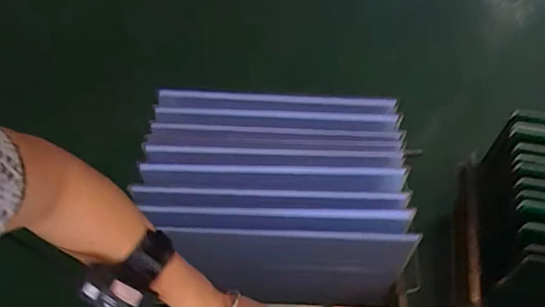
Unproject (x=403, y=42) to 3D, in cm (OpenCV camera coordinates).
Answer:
(47.9, -40.6, 174.9)

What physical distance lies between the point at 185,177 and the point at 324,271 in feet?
1.02

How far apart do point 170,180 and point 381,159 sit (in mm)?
373

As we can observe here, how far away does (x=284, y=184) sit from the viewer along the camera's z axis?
2.690ft

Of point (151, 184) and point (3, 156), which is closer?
point (3, 156)

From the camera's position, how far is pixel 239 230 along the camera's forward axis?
76.3 cm

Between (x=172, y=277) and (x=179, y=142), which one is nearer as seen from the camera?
(x=172, y=277)

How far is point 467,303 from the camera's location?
0.90m

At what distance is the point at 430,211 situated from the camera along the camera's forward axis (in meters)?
1.15

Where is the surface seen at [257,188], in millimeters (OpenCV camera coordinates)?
(-26, 60, 806)

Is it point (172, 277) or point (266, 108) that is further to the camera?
point (266, 108)

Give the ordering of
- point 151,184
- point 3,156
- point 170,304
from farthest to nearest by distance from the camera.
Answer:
1. point 151,184
2. point 170,304
3. point 3,156

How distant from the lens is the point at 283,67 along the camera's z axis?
153.5cm

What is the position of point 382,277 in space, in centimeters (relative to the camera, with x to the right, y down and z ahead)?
(20.1, 22.8, 87.3)

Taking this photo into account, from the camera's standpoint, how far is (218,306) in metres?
0.49

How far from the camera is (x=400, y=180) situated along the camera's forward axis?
82.4 cm

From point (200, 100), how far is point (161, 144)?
113 mm

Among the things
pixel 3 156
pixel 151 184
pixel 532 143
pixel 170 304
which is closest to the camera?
pixel 3 156

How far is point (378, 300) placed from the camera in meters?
0.89

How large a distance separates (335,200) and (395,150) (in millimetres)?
157

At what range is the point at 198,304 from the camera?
48.7 centimetres

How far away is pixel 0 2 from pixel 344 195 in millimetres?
638

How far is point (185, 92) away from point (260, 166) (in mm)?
205
